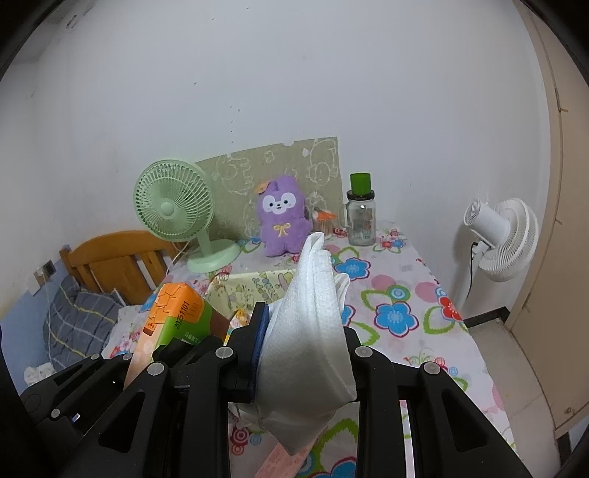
The arm sets a ruler down so it separates the orange-and-green packet at x=173, y=313 from the purple plush. Which side of the ruler is the purple plush on in the image, right or left?
(1) right
(2) left
Answer: 1
Sorting objects by depth in ascending order, with depth measured from the camera, which comes first, the orange-and-green packet at x=173, y=313 or the purple plush?
(1) the orange-and-green packet
(2) the purple plush
Answer: 1
Facing the lens head-on, would the orange-and-green packet at x=173, y=313 be off to your right or left?
(1) left
(2) right
Answer: 2
After mirroring the image left-to-right, which would appear higher, the orange-and-green packet at x=173, y=313 or the purple plush?
(1) the orange-and-green packet
(2) the purple plush
Answer: 2
